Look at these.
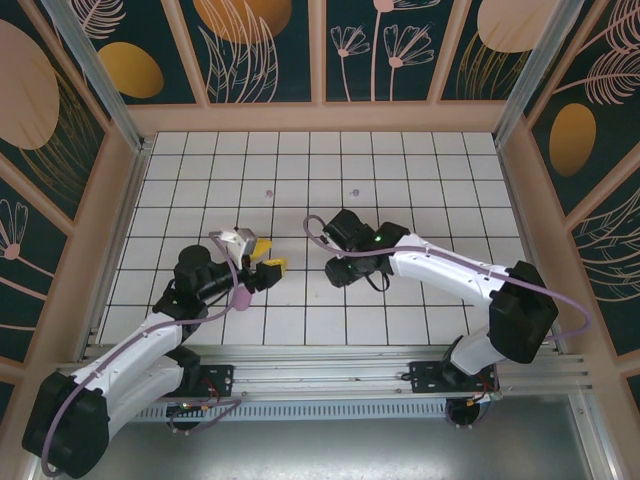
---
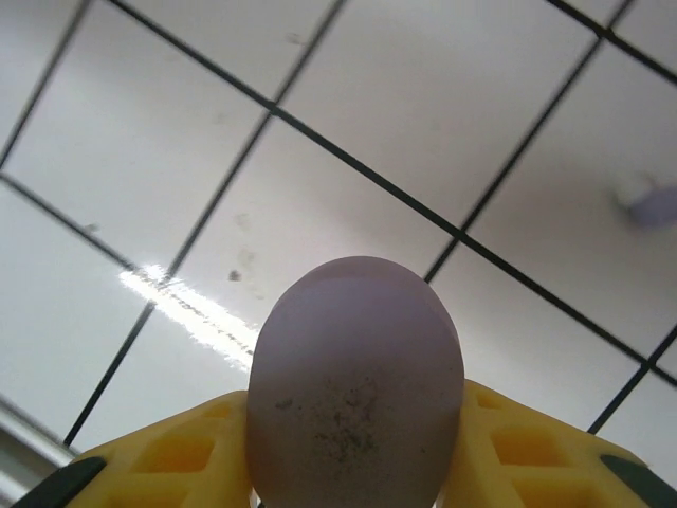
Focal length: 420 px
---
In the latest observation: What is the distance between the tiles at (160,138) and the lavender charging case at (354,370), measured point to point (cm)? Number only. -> 16.3
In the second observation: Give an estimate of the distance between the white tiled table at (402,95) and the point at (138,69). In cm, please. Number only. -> 12.1
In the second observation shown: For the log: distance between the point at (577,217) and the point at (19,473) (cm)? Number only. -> 30.0
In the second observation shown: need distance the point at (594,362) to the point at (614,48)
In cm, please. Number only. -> 13.2
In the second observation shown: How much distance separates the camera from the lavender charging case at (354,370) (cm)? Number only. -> 7.5
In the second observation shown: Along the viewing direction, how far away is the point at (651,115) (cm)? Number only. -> 17.0
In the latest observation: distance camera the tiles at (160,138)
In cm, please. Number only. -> 19.2
